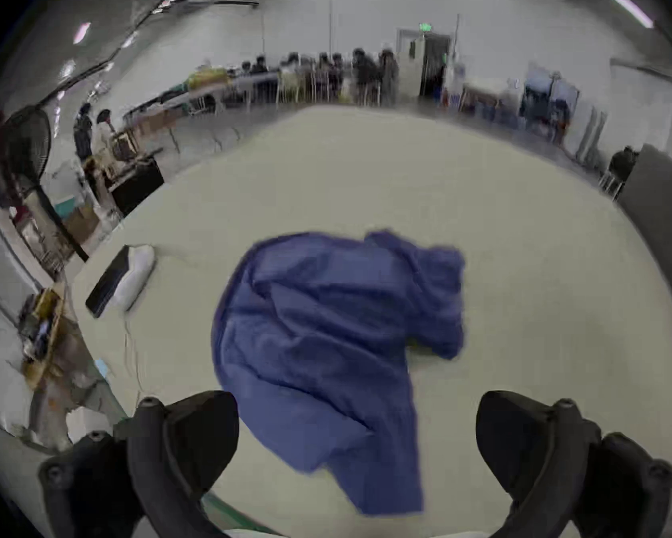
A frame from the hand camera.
- How far does the camera sit from the spot at pixel x=255, y=118?
1: 1.757 meters
2: 1.055 meters
3: 2.926 meters
4: 0.633 meters
- 3
- What's the camera's distance to the spot at pixel x=257, y=100?
1: 9.555 meters
2: 4.445 meters
3: 20.542 meters
- 2
- checking depth order, the spot at pixel x=442, y=145 or the spot at pixel x=405, y=213 nearer the camera?
1: the spot at pixel x=405, y=213
2: the spot at pixel x=442, y=145
- 1
- Is the spot at pixel x=177, y=308 at a shallower depth than the spot at pixel x=483, y=148?
1: Yes
2: No
- 1
- Estimate how far from the lens the spot at pixel x=175, y=330 is.
1: 0.245 meters
2: 0.743 meters
3: 0.141 meters
4: 0.427 meters
- 1
